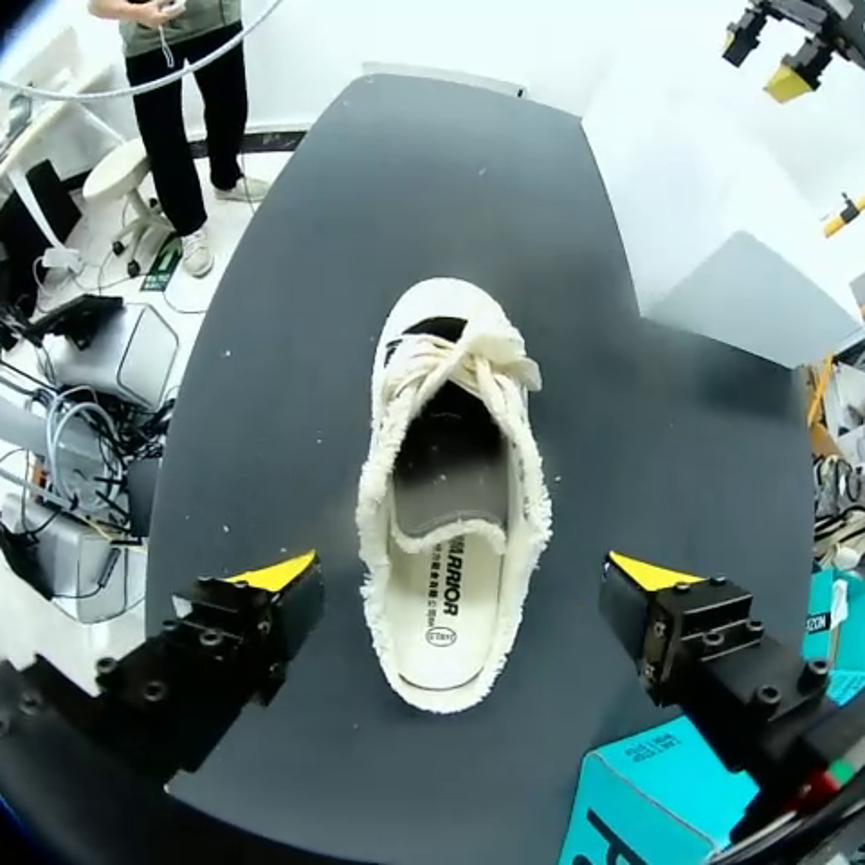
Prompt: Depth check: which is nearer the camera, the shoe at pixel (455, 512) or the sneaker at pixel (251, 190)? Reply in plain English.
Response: Closer: the shoe

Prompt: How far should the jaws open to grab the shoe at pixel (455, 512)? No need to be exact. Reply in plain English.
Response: Something like 72 mm.

